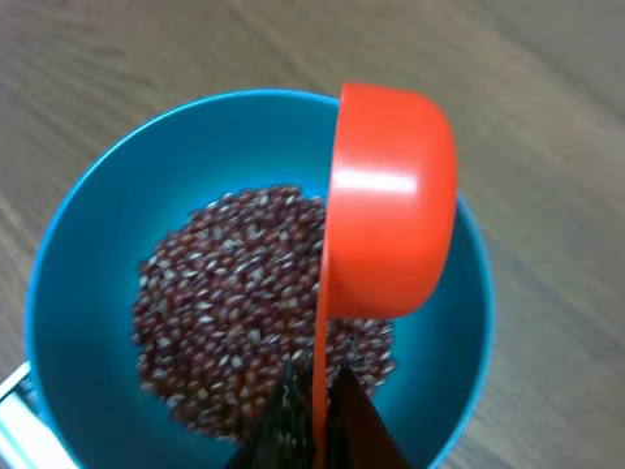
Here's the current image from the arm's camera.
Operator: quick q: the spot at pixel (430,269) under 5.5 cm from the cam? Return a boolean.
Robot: false
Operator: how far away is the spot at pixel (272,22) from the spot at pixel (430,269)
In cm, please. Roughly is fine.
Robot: 29
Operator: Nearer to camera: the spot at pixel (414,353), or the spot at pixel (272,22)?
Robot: spot at pixel (414,353)
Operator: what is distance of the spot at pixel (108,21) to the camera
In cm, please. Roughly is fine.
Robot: 32
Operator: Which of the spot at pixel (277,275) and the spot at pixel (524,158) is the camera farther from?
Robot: spot at pixel (524,158)
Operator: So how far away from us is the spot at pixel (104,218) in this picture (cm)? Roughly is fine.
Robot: 18
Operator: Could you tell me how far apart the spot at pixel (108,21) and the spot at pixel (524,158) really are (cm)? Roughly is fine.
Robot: 32
